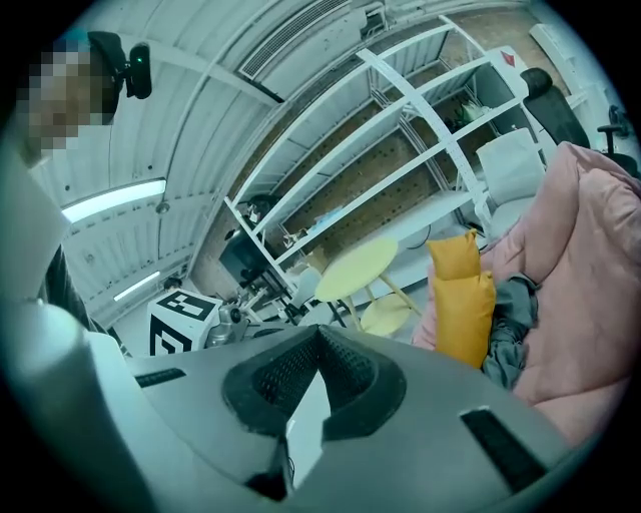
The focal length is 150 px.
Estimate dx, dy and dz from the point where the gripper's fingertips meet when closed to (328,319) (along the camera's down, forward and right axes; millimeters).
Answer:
(455, 1016, 65)

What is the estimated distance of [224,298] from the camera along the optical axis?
3.729 metres

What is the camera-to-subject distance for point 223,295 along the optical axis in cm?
368.9

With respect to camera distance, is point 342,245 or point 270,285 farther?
point 270,285

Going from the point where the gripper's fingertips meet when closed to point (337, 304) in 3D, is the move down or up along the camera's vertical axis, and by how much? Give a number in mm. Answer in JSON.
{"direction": "down", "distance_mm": 395}

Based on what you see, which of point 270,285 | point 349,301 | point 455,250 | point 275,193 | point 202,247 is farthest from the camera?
point 202,247

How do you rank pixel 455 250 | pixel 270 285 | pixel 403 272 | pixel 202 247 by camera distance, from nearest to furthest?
pixel 455 250 → pixel 403 272 → pixel 270 285 → pixel 202 247

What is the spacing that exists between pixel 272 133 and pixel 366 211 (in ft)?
5.352

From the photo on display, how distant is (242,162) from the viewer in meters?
1.917

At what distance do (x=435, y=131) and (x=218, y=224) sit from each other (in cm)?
344.7

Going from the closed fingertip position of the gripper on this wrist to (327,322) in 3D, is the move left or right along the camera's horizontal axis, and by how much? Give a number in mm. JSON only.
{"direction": "right", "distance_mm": 56}

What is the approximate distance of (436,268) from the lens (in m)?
0.455

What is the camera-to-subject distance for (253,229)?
5.358 feet

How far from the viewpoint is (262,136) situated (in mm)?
1691

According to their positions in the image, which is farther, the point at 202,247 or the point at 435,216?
the point at 202,247

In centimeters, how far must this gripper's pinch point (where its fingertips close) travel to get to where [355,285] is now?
61.7

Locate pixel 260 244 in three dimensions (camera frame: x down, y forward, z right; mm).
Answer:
(-100, 1642, -673)

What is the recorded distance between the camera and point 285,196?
1301mm

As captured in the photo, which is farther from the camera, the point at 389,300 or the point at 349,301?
the point at 389,300

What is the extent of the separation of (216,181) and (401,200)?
116.64 inches

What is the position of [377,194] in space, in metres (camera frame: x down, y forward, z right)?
(-0.678, 1.618, 0.649)

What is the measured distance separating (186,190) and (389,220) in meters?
3.055

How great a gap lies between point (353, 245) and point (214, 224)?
274.9 centimetres

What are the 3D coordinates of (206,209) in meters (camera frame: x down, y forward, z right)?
(-0.848, 2.465, -2.194)

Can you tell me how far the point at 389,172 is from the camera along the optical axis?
146.7 cm

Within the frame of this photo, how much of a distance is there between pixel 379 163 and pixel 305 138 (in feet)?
2.701

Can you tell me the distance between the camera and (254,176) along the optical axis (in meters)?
1.331
